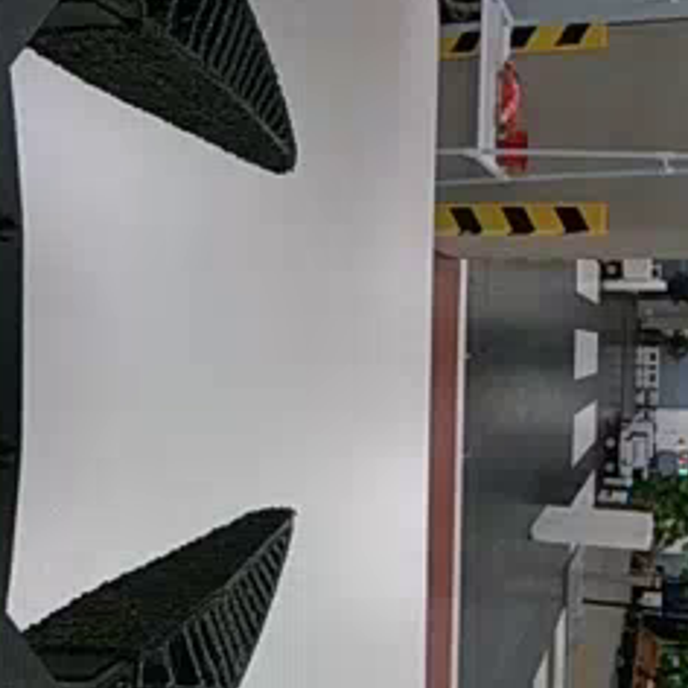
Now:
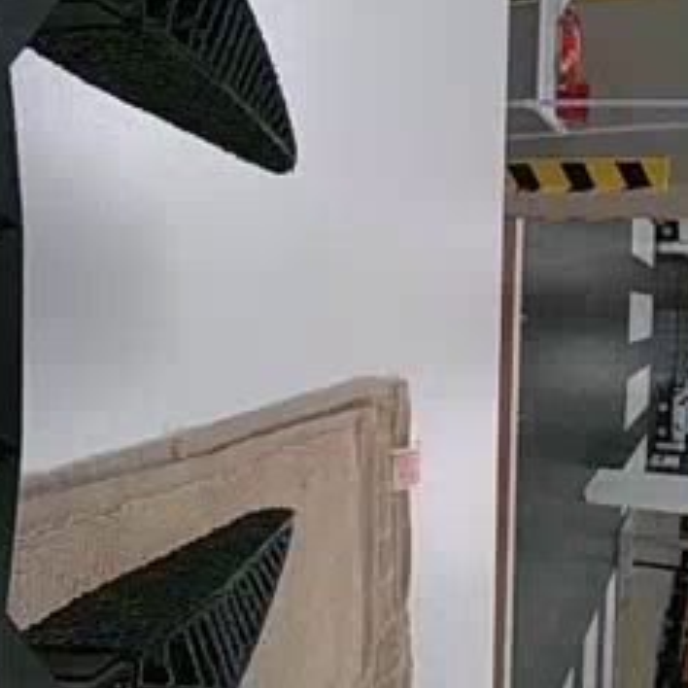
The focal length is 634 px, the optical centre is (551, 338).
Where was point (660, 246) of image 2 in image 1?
[605, 284]
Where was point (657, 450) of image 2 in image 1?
[605, 485]
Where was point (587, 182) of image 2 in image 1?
[527, 225]
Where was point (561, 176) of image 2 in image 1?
[502, 219]
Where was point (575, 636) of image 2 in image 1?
[524, 678]
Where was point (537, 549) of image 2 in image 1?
[484, 589]
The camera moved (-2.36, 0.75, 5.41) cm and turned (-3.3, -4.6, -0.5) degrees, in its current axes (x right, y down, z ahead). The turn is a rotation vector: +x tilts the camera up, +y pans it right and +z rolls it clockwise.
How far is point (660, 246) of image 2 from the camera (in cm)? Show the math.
In image 1: (605, 284)
Lens distortion: small
Without the rotation = (605, 284) rotated by (3.3, 4.6, 0.5) degrees = (658, 247)
Shift in x = 658 - 660 = -2 px, too small to triangulate
Estimated depth ~ 900.5 cm
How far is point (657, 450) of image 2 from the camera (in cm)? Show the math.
In image 1: (605, 485)
Lens distortion: small
Without the rotation = (605, 485) rotated by (3.3, 4.6, 0.5) degrees = (655, 449)
Shift in x = 655 - 657 = -2 px, too small to triangulate
Estimated depth ~ 912.4 cm
